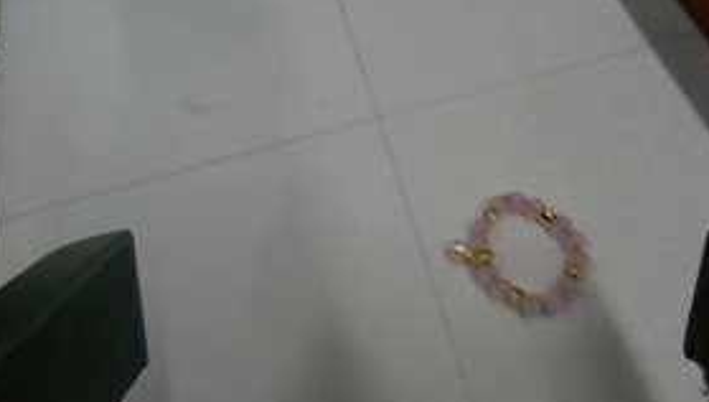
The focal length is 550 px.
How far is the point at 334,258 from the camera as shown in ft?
0.431

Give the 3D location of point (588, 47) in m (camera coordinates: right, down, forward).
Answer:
(0.063, -0.042, 0.149)

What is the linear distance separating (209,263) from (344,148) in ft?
0.145

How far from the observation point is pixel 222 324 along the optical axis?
0.418 ft

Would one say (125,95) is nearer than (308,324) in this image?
No

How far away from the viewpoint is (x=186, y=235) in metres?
0.138

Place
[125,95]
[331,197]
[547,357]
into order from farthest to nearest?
[125,95] > [331,197] > [547,357]

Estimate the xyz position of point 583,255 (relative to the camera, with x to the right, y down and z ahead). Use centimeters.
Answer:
(5.2, 1.2, 12.5)

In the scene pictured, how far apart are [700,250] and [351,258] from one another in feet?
0.259

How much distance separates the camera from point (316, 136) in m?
0.146

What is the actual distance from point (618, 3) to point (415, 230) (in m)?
0.089

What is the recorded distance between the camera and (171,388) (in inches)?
4.83

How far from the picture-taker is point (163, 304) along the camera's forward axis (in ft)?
0.431

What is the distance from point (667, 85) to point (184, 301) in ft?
0.435

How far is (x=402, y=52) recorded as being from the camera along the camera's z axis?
155mm

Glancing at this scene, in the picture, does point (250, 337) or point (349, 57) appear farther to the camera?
point (349, 57)

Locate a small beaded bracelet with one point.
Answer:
(529, 255)

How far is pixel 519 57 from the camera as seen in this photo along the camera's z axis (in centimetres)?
15.0
